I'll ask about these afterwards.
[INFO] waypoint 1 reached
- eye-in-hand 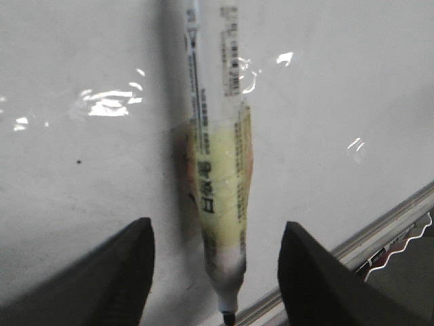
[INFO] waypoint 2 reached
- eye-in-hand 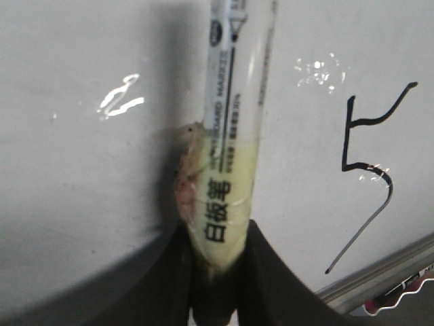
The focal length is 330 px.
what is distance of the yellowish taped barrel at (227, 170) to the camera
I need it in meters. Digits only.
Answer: 0.082
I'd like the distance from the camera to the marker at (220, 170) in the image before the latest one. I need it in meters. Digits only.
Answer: 0.101
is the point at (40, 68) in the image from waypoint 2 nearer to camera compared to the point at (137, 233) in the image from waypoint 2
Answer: yes
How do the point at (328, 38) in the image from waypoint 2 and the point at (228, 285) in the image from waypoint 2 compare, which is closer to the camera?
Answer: point at (228, 285) in the image from waypoint 2
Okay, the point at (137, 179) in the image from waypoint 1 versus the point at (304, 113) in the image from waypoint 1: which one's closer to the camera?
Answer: point at (137, 179) in the image from waypoint 1
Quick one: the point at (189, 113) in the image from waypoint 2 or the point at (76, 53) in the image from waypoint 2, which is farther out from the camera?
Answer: point at (189, 113) in the image from waypoint 2
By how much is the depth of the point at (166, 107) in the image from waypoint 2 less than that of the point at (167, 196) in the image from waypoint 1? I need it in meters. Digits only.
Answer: 0.021
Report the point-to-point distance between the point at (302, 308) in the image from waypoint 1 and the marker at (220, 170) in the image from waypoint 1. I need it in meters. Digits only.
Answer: 0.044
